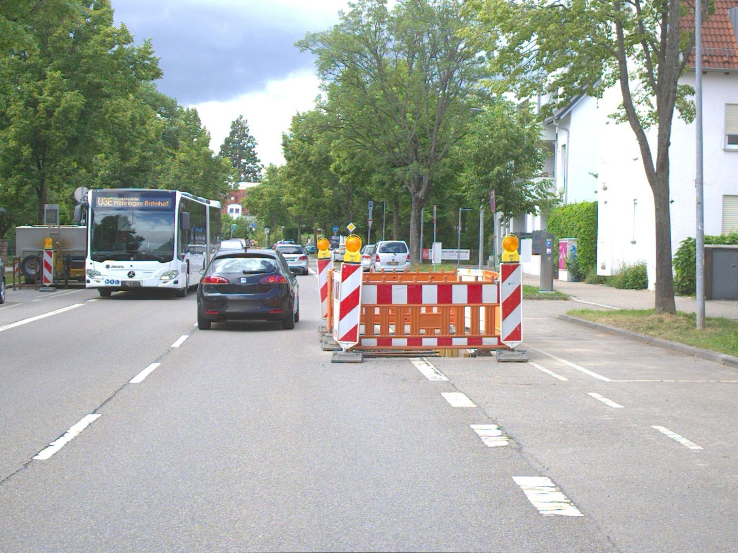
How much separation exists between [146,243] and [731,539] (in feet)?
122

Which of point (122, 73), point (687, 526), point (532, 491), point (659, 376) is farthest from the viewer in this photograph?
point (122, 73)

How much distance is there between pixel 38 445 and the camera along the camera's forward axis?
12.0 m

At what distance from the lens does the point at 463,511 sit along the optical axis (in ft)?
29.9

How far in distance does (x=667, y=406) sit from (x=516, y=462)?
4432mm

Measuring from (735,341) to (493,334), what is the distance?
4.01 metres

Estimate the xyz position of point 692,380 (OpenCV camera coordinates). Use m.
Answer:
(3.70, 1.19, 18.13)

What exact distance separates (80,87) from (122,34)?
268 centimetres

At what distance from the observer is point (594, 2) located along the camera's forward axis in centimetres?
2892

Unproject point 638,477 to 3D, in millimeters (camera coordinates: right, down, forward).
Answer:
(1807, 1343, 10619)

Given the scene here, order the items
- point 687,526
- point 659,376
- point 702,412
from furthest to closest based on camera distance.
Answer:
point 659,376 → point 702,412 → point 687,526

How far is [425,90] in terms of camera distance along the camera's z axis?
255 feet

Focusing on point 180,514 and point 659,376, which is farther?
point 659,376

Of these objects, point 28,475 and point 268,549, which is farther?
point 28,475

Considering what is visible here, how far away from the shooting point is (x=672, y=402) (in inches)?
618

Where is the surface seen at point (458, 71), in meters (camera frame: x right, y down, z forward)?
(4.50, -10.31, 79.79)

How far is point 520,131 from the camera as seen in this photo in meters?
49.6

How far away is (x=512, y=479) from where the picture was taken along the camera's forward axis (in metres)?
10.5

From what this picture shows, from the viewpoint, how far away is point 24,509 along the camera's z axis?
29.9 ft

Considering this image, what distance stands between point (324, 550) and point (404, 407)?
714 cm

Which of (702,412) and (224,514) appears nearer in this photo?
(224,514)

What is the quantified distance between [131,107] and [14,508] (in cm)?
5149

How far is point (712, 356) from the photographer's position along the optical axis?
2155cm
